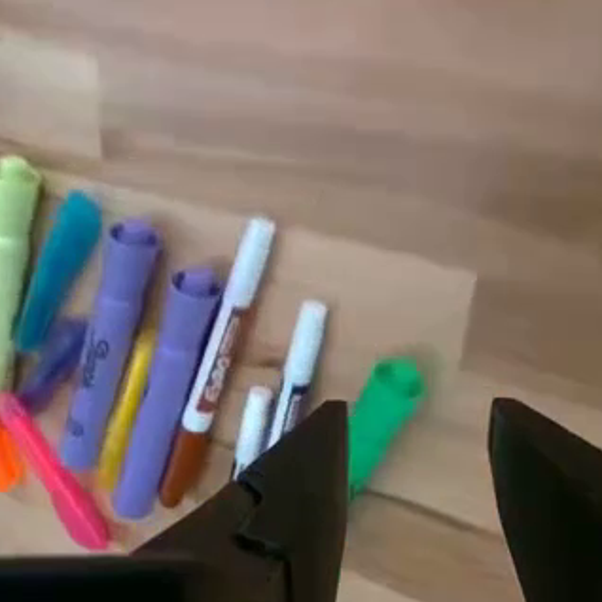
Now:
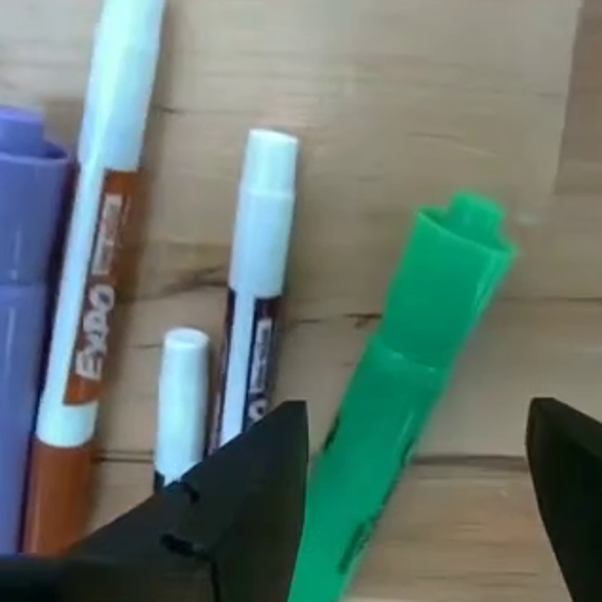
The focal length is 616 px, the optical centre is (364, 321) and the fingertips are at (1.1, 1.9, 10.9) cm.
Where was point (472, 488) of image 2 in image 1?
[398, 517]
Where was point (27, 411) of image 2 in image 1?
[178, 409]
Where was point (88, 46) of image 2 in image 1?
[236, 247]
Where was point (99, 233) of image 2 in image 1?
[226, 334]
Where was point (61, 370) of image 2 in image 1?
[197, 394]
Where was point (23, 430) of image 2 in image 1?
[175, 419]
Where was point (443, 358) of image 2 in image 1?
[375, 441]
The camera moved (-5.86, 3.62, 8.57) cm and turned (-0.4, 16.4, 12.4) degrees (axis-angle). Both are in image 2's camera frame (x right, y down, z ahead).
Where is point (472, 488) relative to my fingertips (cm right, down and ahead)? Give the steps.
In image 1: (398, 517)
Lens distortion: small
Without the rotation = (398, 517) rotated by (0.4, -16.4, -12.4) degrees = (263, 523)
Shift in x = 263 - 472 = -209 px
Pixels from centre = 263 - 364 = -101 px
Depth = (focal length * move right - pixels from centre * move ahead) / shift = (616 * (-5.86) - (-101) * 8.57) / (-209) = (-3609.76 - (-865.57)) / (-209) = -2744.19 / (-209) = 13.1 cm
Right of the camera = (x - centre x) * depth / focal length = (472 - 364) * 13.1 / 616 = 2.3 cm
Down from the camera = (y - centre y) * depth / focal length = (488 - 321) * 13.1 / 616 = 3.6 cm
Offset = (right, down, depth) - fingertips = (2.3, 3.6, 13.1) - (1.1, 1.9, 10.9) = (1.2, 1.7, 2.2) cm
Between the fingers? no
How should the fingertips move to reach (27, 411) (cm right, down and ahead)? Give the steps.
In image 1: (178, 409)
Lens distortion: small
Without the rotation = (178, 409) rotated by (0.4, -16.4, -12.4) degrees = (-9, 480)
Shift in y = 480 - 411 = 69 px
Pixels from centre = 480 - 321 = 159 px
Depth = (focal length * move down - pixels from centre * move ahead) / shift = (616 * 3.62 - 159 * 8.57) / 69 = (2229.92 - 1362.63) / 69 = 867.29 / 69 = 12.6 cm
Right of the camera = (x - centre x) * depth / focal length = (27 - 364) * 12.6 / 616 = -6.9 cm
Down from the camera = (y - centre y) * depth / focal length = (411 - 321) * 12.6 / 616 = 1.8 cm
Offset = (right, down, depth) - fingertips = (-6.9, 1.8, 12.6) - (1.1, 1.9, 10.9) = (-8.0, -0.1, 1.7) cm
Between the fingers? no
